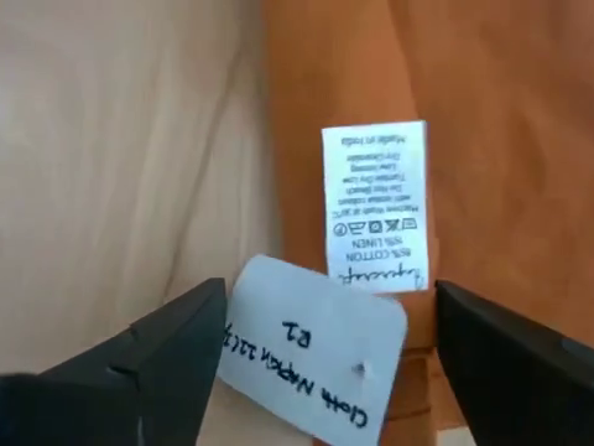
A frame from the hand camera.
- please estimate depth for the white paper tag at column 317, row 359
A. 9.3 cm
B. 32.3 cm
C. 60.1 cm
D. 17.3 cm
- A
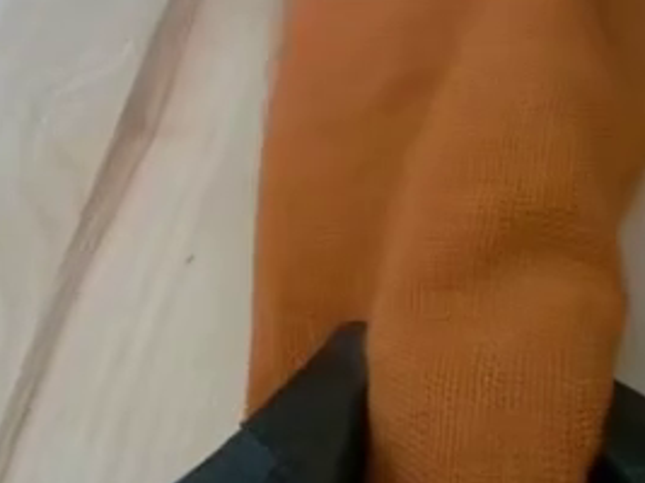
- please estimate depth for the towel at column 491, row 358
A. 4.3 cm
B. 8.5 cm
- B
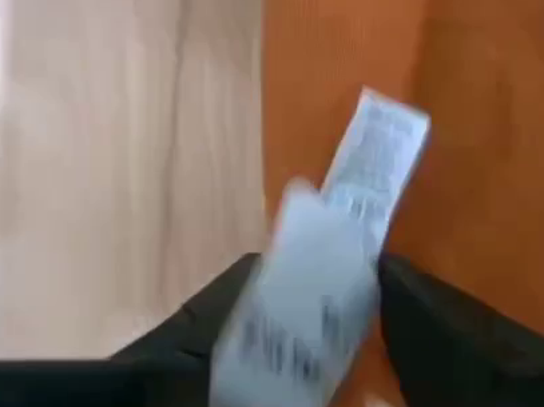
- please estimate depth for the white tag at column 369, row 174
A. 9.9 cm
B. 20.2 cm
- A
